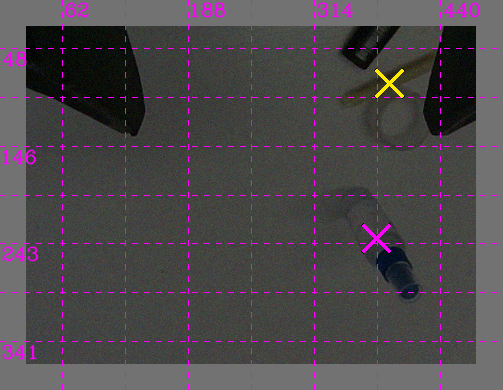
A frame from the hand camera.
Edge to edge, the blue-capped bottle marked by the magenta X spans 30 millimetres.
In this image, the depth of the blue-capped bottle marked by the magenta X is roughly 354 millimetres.
